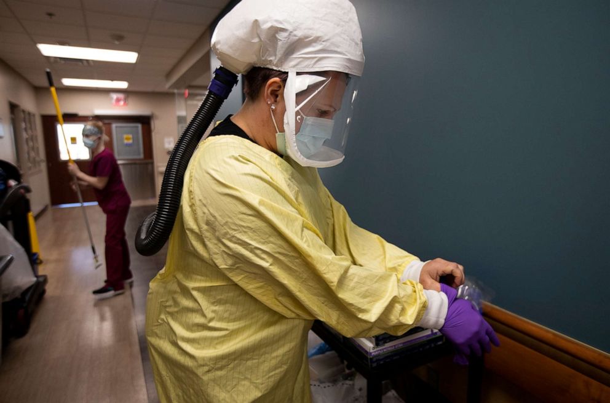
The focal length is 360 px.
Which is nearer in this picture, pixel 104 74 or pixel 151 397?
pixel 151 397

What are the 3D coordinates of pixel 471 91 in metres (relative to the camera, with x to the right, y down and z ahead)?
(0.55, -0.36, 1.18)

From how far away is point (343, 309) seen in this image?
0.71 meters

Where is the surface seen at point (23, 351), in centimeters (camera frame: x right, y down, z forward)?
(-178, 95, 228)

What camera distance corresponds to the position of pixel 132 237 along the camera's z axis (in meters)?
4.88

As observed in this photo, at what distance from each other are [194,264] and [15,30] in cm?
471

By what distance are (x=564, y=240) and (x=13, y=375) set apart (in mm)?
2742

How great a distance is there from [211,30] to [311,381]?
382 centimetres

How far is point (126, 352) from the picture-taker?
2.29 m

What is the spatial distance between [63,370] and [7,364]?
36 cm

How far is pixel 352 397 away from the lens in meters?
1.39

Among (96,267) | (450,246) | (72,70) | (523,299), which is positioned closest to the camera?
(523,299)

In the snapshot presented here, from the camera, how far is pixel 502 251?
1.12 m

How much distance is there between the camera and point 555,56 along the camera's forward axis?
0.95m

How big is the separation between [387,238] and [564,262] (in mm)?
740

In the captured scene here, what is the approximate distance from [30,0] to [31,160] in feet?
14.6

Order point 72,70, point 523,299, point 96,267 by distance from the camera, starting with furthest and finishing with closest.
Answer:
1. point 72,70
2. point 96,267
3. point 523,299

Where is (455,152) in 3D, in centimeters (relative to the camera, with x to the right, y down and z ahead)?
(52, -17, 125)

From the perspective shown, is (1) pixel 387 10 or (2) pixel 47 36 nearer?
(1) pixel 387 10

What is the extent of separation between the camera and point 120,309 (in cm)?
285

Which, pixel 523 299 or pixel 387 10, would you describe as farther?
pixel 387 10

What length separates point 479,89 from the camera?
1.15 metres

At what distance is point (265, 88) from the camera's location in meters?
0.83
